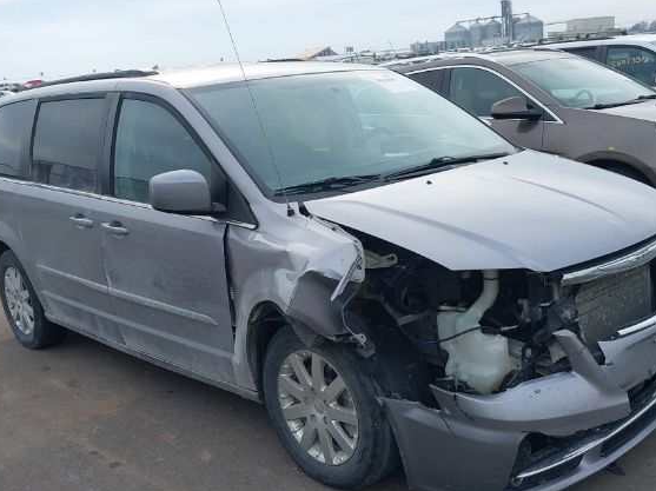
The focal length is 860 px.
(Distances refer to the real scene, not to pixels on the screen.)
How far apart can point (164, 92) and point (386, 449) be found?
2197mm

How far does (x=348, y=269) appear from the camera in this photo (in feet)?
10.8

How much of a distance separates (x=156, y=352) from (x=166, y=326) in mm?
279

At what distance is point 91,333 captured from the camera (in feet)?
17.5

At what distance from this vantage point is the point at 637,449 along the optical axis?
3.82 meters

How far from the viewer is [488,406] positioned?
315 cm

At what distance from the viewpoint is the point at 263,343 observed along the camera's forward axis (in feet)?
13.2

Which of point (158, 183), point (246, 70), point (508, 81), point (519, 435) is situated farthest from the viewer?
point (508, 81)

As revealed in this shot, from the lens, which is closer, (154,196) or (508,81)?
(154,196)

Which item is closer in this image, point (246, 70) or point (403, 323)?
point (403, 323)

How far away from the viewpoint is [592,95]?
7563 millimetres

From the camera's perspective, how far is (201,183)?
153 inches

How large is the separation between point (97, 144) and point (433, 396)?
8.66ft

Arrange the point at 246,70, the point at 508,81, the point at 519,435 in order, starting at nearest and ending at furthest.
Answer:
the point at 519,435
the point at 246,70
the point at 508,81

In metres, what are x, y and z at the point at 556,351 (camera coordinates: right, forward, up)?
(0.88, 3.27, -0.41)

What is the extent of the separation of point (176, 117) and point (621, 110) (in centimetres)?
433

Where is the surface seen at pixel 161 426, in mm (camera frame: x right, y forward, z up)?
(-906, 4667, -991)

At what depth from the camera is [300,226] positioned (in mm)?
3693

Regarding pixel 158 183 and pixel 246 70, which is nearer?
pixel 158 183

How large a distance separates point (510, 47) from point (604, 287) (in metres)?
6.38

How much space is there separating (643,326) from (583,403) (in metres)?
0.52

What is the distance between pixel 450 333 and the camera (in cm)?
338

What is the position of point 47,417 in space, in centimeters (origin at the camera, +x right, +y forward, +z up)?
(-163, 498, -100)
